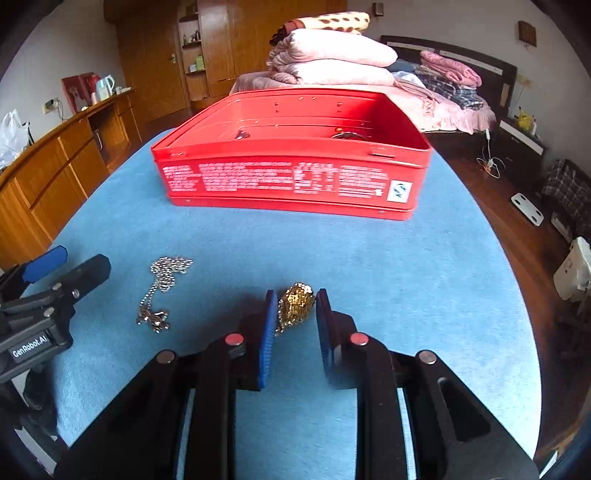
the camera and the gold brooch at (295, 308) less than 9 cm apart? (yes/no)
no

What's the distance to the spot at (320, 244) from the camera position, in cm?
16.6 cm

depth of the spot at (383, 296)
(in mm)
134 mm

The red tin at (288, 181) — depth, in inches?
6.7 in

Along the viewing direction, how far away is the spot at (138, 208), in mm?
219 mm

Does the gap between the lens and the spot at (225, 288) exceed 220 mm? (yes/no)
no

